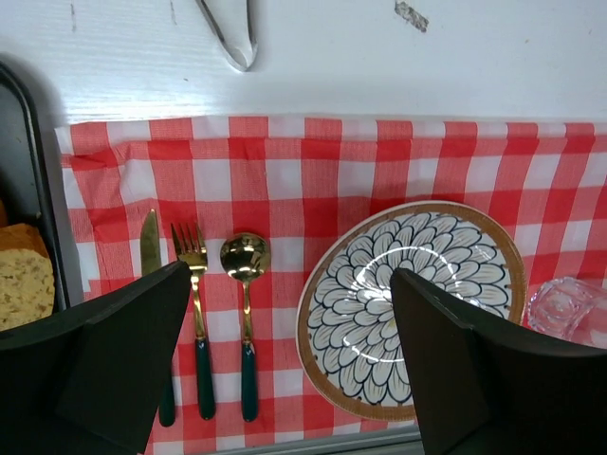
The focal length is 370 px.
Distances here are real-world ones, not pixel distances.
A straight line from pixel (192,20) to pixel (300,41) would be 3 in long.
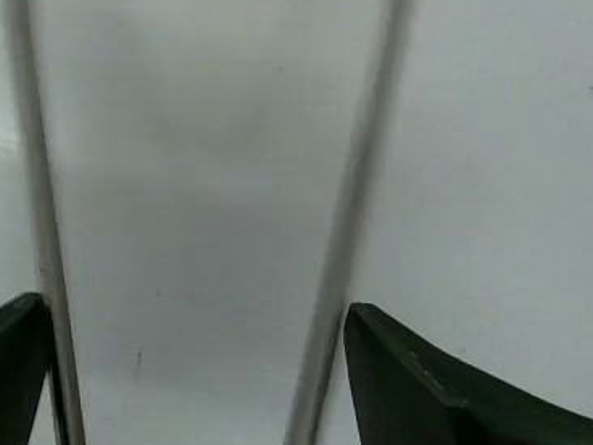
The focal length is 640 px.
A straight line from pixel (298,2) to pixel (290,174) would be 3 in long.
